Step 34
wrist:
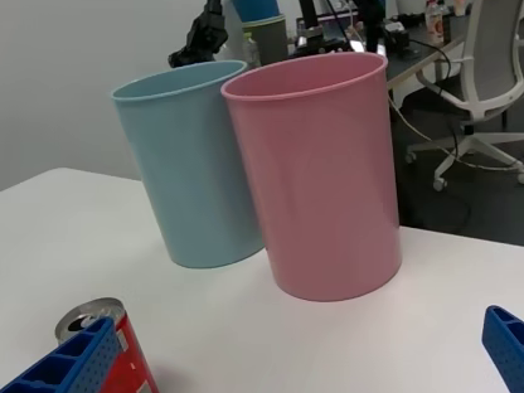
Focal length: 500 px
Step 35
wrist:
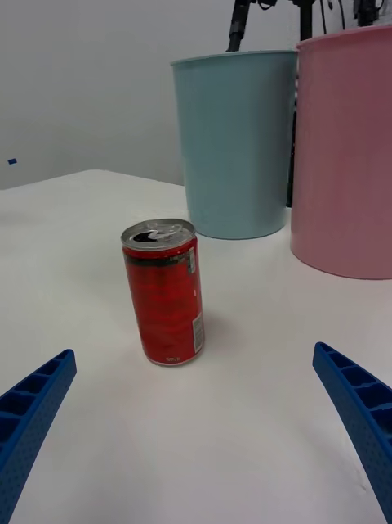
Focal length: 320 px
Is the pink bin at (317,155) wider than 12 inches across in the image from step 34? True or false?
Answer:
False
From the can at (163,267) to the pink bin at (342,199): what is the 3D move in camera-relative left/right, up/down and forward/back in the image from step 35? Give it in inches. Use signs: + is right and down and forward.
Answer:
6.5, -2.6, 4.1
